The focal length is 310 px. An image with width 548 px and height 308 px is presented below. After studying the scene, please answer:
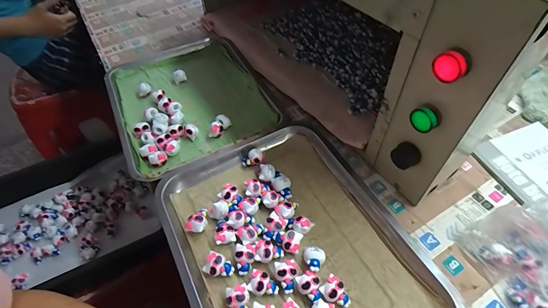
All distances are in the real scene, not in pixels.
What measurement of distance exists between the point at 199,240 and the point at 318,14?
1.647 feet

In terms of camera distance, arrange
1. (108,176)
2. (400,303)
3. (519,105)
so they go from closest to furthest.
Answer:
(400,303), (519,105), (108,176)

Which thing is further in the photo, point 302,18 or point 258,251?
point 302,18

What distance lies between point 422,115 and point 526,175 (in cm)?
23.9

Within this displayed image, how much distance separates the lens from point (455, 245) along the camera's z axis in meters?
0.389

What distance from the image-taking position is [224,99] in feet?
1.886

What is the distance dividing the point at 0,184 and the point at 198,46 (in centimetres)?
55.4

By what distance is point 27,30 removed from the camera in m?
0.753

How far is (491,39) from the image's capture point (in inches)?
9.58

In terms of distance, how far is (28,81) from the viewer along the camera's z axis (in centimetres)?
104.3

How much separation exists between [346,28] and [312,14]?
0.304 feet

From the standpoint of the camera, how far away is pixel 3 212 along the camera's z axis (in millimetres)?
706

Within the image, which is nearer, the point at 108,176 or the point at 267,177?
the point at 267,177

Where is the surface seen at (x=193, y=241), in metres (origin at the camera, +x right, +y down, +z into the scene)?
(-0.105, 0.113, 0.399)

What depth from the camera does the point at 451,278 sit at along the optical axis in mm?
363

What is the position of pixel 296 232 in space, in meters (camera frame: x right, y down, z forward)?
(0.028, 0.097, 0.383)

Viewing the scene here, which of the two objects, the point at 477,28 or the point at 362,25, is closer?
the point at 477,28

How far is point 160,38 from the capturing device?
2.439 ft

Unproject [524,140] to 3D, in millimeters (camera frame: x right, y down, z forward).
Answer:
(383, -20, 472)

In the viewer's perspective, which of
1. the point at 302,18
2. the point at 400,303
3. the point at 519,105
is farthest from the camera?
the point at 302,18

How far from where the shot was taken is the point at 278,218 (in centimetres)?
39.3

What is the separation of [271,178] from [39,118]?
1093mm

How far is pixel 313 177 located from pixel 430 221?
0.165m
